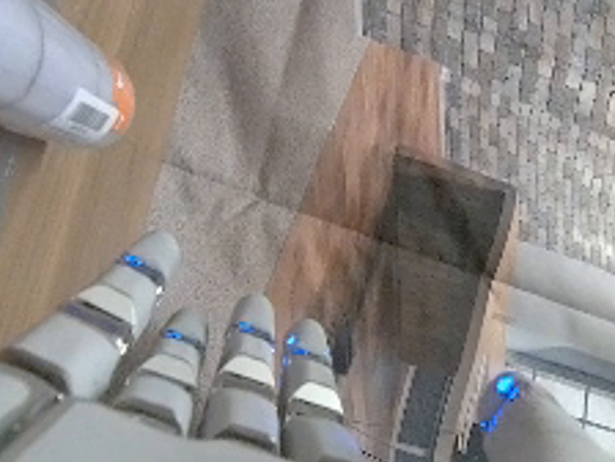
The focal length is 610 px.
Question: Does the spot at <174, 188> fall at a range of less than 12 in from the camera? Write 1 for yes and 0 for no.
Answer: 0

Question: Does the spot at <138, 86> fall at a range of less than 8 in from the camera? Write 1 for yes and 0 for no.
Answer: 0

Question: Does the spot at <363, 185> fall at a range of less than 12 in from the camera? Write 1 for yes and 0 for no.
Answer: 0

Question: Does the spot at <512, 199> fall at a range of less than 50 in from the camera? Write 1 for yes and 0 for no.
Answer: 1

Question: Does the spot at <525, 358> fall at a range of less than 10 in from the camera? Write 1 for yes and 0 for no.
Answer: 0

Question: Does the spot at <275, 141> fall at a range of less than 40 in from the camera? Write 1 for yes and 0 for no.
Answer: 1

